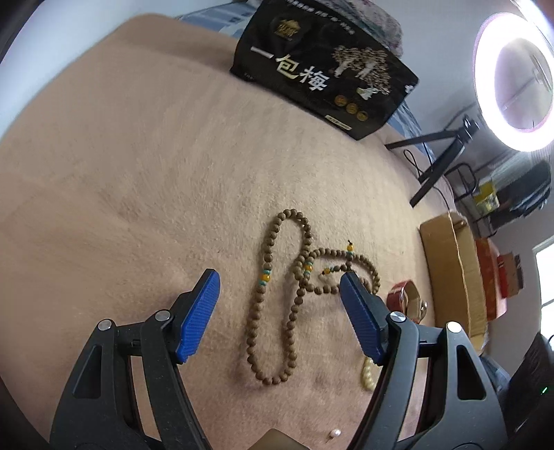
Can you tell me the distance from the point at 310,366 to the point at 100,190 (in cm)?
20.8

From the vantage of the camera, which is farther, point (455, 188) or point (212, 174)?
point (455, 188)

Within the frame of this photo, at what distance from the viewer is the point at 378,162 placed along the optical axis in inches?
12.57

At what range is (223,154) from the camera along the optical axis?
179 mm

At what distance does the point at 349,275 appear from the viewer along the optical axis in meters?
0.107

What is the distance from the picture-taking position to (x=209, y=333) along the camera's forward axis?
0.118 m

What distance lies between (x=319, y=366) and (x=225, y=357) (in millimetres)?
78

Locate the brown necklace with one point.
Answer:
(277, 294)

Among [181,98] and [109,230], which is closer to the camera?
[109,230]

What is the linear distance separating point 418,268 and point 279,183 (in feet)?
0.785

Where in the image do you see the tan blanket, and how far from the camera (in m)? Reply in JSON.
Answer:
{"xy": [121, 173], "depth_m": 0.127}

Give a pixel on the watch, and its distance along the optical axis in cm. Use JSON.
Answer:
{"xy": [410, 299], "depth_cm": 21.6}

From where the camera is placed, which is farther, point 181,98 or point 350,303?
point 181,98

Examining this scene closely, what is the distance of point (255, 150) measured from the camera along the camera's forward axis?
198mm

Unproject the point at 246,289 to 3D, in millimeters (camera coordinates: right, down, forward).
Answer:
(-22, 50, 142)

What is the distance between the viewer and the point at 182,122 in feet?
0.560

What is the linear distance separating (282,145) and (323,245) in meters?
0.113

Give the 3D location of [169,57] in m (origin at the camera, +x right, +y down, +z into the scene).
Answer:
(-0.146, -0.218, 0.199)

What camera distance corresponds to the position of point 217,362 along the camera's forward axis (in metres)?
0.112

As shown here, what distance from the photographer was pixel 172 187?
0.476 ft
